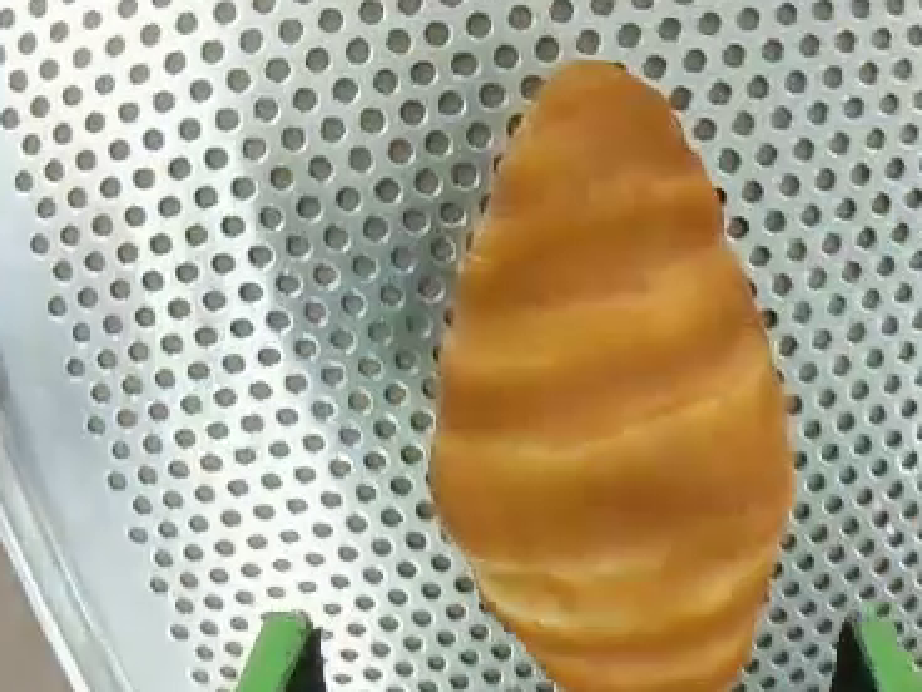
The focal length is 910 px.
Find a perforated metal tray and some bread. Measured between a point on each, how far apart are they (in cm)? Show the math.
Perforated metal tray: pixel (194, 73), depth ≈ 16.2 cm
Bread: pixel (612, 462), depth ≈ 15.1 cm
Offset in the image plane ≈ 11.0 cm
Depth offset = 16.2 - 15.1 = 1.1 cm
Distance = sqrt(offset in the image plane^2 + depth offset^2) = sqrt(11.0^2 + 1.1^2) = 11.1 cm
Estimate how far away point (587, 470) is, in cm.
15.2
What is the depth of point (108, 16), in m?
0.16
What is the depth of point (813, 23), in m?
0.17
